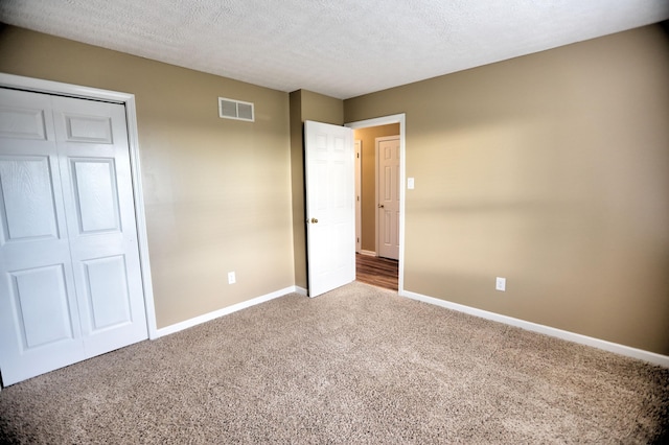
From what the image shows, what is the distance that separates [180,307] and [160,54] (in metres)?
2.21

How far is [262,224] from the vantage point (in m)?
3.55

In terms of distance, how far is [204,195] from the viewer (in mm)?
3027

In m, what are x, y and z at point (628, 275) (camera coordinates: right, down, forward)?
(2.22, 0.40, 2.34)

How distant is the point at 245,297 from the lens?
3441 mm

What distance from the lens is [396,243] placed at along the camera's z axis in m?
5.44

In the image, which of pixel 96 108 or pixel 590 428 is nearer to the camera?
pixel 590 428

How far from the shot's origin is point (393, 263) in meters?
5.23

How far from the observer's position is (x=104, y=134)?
245 cm

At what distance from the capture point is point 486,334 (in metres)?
2.76

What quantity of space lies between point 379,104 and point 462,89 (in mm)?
974

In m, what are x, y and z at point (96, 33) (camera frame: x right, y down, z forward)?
(-1.65, -1.31, 2.15)

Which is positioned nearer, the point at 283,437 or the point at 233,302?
the point at 283,437

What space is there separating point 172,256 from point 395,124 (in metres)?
3.91

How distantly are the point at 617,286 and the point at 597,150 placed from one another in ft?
3.48

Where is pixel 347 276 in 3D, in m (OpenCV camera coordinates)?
(0.17, 0.72, 4.15)

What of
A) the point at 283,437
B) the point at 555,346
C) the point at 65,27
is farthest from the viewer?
the point at 555,346

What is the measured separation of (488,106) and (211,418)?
10.8ft

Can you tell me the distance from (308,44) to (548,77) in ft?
6.46

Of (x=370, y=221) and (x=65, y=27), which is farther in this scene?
(x=370, y=221)

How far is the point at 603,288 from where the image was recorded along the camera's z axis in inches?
96.7

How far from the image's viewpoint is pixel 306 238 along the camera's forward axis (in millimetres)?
3678

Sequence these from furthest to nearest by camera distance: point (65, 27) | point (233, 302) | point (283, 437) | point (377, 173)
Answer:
point (377, 173)
point (233, 302)
point (65, 27)
point (283, 437)
